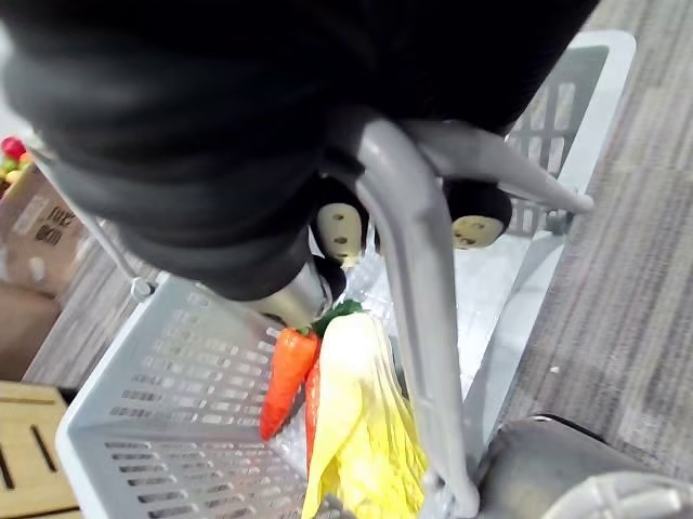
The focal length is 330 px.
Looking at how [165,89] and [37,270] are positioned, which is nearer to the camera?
[165,89]

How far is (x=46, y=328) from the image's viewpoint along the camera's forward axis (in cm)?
117.6

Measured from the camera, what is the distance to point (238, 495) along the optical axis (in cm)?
26.4

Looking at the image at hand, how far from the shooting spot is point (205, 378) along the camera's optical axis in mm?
325

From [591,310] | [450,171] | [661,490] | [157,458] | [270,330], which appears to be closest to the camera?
[450,171]

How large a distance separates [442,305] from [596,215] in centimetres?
66.5

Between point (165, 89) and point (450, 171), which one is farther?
point (450, 171)

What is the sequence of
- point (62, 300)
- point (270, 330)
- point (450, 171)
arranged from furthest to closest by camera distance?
point (62, 300), point (270, 330), point (450, 171)

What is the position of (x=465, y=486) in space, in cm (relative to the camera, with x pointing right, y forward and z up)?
(4.4, 11.3, -7.5)

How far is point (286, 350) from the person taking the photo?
1.095 ft

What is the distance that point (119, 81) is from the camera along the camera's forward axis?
41 millimetres

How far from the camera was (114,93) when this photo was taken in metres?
0.041

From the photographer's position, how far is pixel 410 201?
0.176 ft

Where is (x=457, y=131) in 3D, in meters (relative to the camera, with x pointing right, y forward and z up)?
(0.023, 0.064, 0.027)

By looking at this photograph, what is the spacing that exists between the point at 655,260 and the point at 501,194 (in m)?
0.607

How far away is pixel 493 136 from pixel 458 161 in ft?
0.043

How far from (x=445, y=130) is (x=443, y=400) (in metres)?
0.058

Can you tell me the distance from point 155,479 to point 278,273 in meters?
0.267

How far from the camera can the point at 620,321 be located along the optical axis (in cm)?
48.2

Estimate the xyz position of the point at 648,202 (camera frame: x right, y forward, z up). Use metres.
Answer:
(0.511, 0.537, 0.115)

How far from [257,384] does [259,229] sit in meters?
0.340

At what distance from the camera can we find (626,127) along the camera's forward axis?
1.995 ft

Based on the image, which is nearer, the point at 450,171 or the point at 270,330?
the point at 450,171
